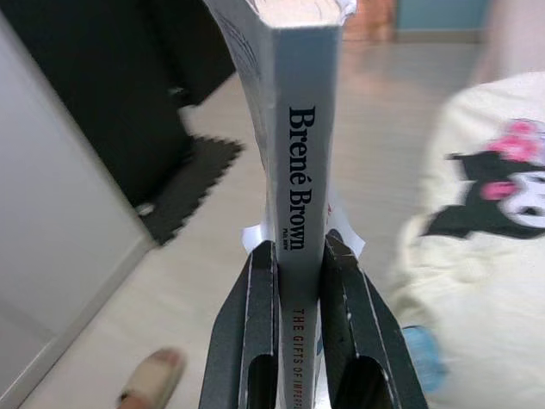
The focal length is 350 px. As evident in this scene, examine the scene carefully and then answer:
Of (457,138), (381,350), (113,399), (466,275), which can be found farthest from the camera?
(113,399)

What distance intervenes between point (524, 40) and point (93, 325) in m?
1.334

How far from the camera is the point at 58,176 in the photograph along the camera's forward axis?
879 mm

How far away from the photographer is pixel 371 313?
0.236 feet

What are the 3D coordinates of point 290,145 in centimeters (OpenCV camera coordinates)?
(0.3, -1.1, 6.4)

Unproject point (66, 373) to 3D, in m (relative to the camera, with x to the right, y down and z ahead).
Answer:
(-0.535, 0.439, 0.925)

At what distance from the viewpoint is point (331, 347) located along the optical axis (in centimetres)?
7.8

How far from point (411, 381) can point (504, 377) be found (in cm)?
32.8

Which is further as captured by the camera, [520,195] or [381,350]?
[520,195]

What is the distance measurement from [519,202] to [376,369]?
45.2cm

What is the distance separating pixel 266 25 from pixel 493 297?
397 millimetres

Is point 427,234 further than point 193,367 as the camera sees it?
No

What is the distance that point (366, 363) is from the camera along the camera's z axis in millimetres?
65

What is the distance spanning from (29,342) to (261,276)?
1052 mm

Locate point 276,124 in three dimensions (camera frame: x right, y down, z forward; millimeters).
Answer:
(1, -14, 62)

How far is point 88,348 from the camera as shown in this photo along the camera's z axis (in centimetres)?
96.4

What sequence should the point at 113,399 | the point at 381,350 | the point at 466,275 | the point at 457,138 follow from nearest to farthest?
the point at 381,350 → the point at 466,275 → the point at 457,138 → the point at 113,399

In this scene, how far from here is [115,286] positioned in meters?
1.089

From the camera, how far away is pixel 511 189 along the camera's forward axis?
438 mm

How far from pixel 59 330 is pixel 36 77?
0.639m

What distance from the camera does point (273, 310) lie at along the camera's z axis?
7.3 cm

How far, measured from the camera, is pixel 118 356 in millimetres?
930
